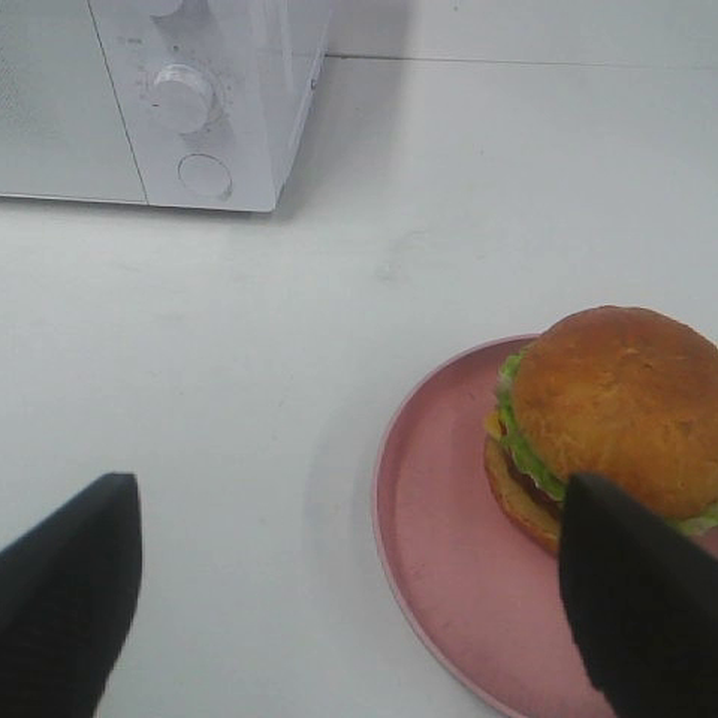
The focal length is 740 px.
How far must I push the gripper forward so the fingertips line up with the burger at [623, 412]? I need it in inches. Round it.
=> Something like 6 in.
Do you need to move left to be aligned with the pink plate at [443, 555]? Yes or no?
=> No.
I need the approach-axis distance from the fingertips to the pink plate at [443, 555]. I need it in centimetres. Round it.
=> Roughly 20 cm ahead of the tips.
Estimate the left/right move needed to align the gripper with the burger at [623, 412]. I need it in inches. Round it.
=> Around 4 in right.
